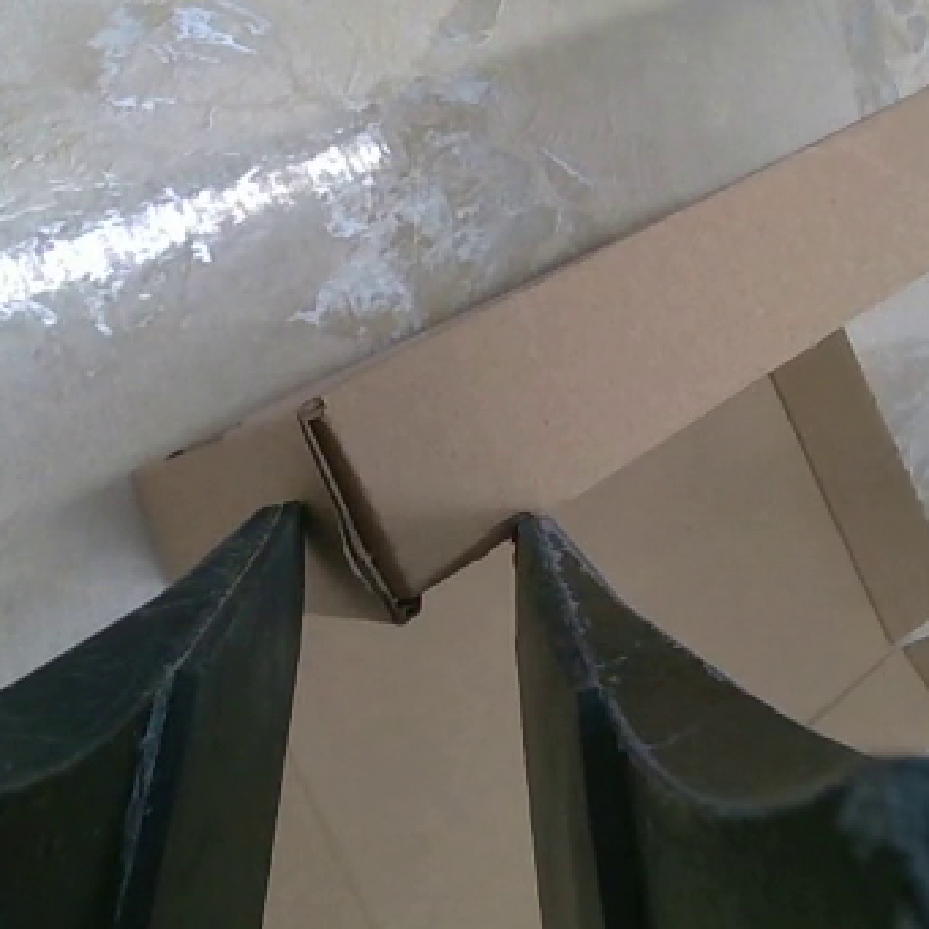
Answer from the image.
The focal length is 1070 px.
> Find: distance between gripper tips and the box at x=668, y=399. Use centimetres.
4.3 cm
